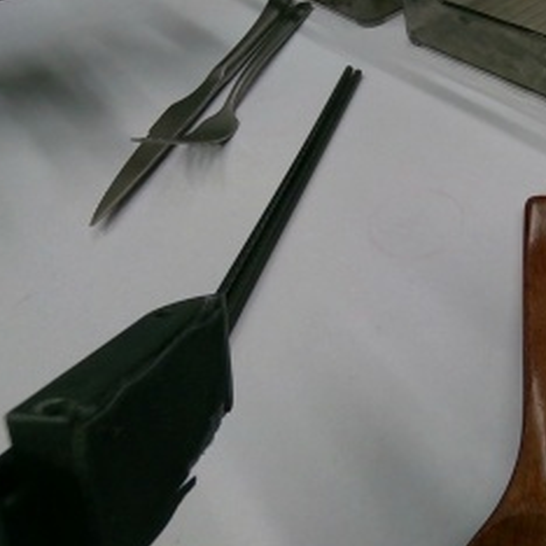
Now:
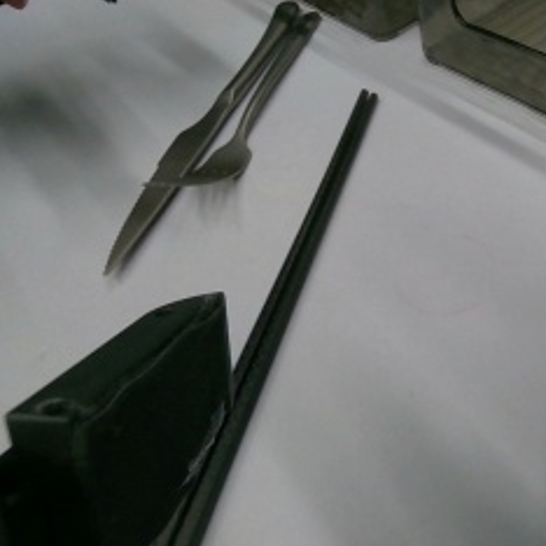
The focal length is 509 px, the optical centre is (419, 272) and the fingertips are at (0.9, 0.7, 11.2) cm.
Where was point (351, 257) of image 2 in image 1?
[327, 210]
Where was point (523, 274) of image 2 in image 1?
[491, 223]
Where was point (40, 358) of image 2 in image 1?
[24, 299]
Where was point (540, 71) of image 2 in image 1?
[513, 44]
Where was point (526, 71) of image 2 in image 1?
[501, 46]
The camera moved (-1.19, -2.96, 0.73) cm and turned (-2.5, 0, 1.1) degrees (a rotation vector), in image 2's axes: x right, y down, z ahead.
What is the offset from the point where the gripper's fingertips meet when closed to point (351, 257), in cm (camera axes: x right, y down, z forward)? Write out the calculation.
Same point in image 1: (327, 210)
Lens distortion: small
With the camera's turn undone = (327, 210) rotated by (2.5, 0, -1.1) degrees = (325, 189)
Parallax in y = 189 - 257 = -68 px
Pixels from centre = 189 - 272 = -83 px
Depth = (focal length · move down - pixels from centre · move ahead) / parallax = (509 · (-2.96) - (-83) · 0.73) / (-68) = (-1506.64 - (-60.59)) / (-68) = -1446.05 / (-68) = 21.3 cm
Right of the camera = (x - centre x) · depth / focal length = (351 - 419) · 21.3 / 509 = -2.8 cm
Down from the camera = (y - centre y) · depth / focal length = (257 - 272) · 21.3 / 509 = -0.6 cm
Offset = (right, down, depth) - fingertips = (-2.8, -0.6, 21.3) - (0.9, 0.7, 11.2) = (-3.7, -1.3, 10.1) cm
Between the fingers? no
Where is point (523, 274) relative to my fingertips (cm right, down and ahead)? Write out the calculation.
Same point in image 1: (491, 223)
Lens distortion: small
With the camera's turn undone = (491, 223) rotated by (2.5, 0, -1.1) degrees = (490, 199)
Parallax in y = 199 - 274 = -75 px
Pixels from centre = 199 - 272 = -73 px
Depth = (focal length · move down - pixels from centre · move ahead) / parallax = (509 · (-2.96) - (-73) · 0.73) / (-75) = (-1506.64 - (-53.29)) / (-75) = -1453.35 / (-75) = 19.4 cm
Right of the camera = (x - centre x) · depth / focal length = (523 - 419) · 19.4 / 509 = 4.0 cm
Down from the camera = (y - centre y) · depth / focal length = (274 - 272) · 19.4 / 509 = 0.1 cm
Offset = (right, down, depth) - fingertips = (4.0, 0.1, 19.4) - (0.9, 0.7, 11.2) = (3.1, -0.6, 8.2) cm
Between the fingers? no
